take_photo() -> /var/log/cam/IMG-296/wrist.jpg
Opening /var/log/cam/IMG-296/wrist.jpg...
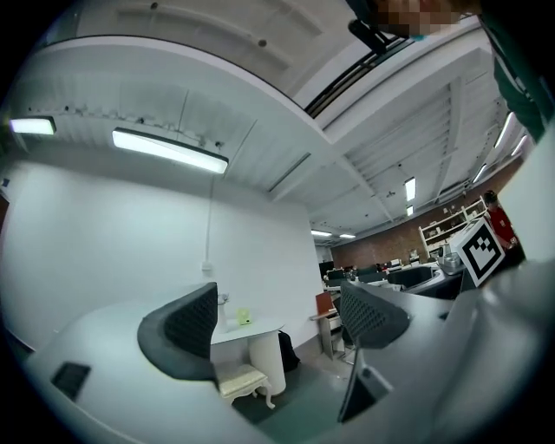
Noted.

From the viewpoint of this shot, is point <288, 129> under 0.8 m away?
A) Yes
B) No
B) No
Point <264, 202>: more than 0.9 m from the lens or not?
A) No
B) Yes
B) Yes
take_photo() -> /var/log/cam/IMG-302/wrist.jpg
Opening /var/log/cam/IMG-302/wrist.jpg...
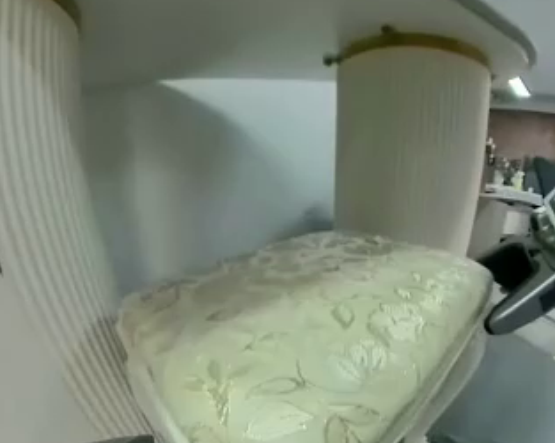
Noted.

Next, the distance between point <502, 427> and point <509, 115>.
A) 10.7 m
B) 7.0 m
B) 7.0 m
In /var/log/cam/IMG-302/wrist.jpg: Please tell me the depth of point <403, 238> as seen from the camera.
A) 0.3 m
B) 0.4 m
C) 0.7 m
B) 0.4 m
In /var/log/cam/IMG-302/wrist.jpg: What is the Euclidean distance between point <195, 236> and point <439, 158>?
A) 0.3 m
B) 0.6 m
B) 0.6 m
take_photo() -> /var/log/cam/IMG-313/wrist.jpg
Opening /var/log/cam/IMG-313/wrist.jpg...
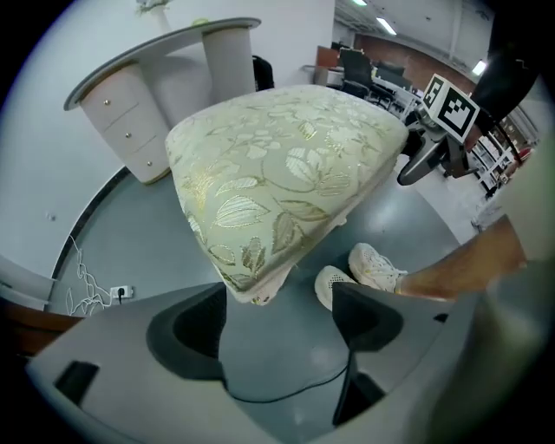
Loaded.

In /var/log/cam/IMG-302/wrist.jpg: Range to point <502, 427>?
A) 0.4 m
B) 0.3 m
A) 0.4 m
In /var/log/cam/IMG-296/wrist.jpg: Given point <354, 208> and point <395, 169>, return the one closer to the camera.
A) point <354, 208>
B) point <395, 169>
B) point <395, 169>
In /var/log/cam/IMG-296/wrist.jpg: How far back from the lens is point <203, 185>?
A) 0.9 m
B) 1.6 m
B) 1.6 m
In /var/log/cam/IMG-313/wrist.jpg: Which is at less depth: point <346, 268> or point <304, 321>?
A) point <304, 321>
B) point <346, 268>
A) point <304, 321>
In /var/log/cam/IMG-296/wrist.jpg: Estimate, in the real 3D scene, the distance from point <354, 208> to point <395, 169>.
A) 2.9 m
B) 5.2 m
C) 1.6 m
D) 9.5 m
C) 1.6 m
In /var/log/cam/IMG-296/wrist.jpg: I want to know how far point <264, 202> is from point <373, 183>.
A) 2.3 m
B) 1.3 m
A) 2.3 m
